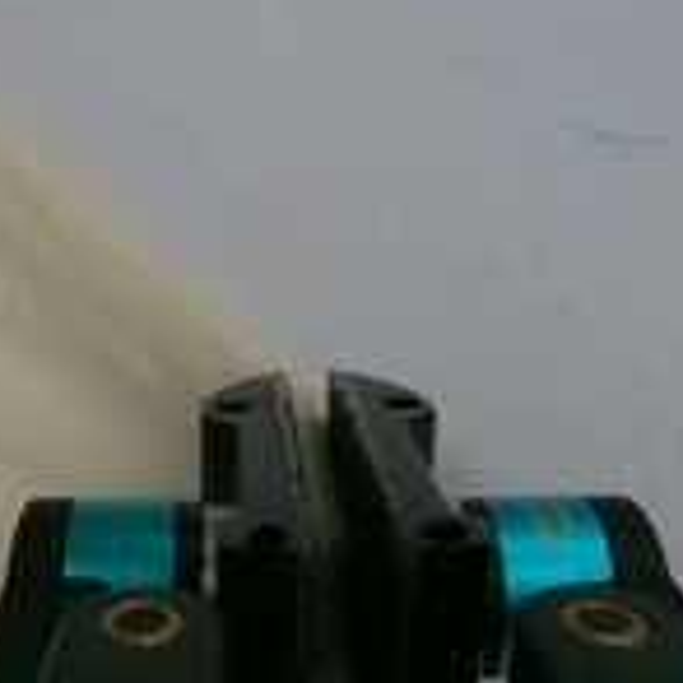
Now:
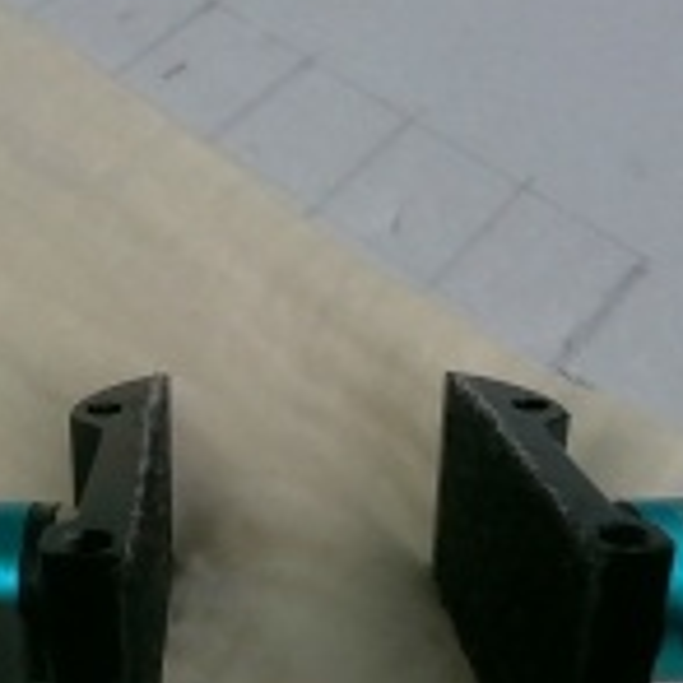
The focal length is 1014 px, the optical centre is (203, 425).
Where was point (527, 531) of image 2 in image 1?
on the gripper
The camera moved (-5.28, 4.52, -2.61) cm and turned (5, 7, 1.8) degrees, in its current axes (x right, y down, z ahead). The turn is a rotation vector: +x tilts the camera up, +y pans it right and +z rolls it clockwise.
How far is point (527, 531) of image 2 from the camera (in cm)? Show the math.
Same point in image 1: it moves with the camera, so can't triangulate
Estimated depth: about 7.9 cm
